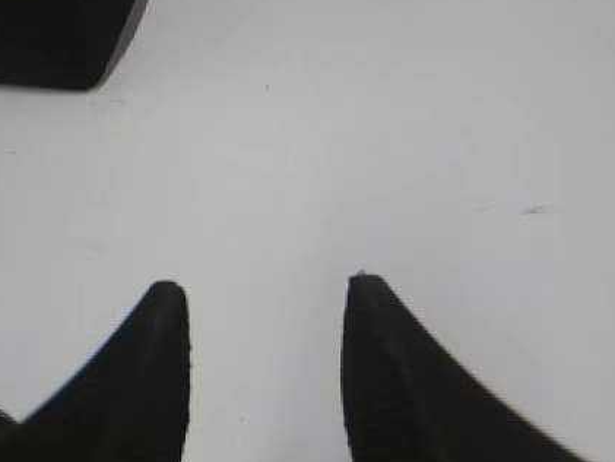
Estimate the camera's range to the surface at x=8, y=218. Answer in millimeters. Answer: About 341 millimeters from the camera.
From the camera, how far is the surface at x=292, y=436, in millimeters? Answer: 291 millimeters, roughly.
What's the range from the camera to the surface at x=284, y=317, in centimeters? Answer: The depth is 31.6 centimeters.
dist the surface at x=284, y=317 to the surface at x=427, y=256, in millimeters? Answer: Roughly 72 millimeters.
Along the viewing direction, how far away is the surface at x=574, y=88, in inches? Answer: I'd say 15.1 inches.
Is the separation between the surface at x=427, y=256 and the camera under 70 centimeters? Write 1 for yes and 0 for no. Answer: 1
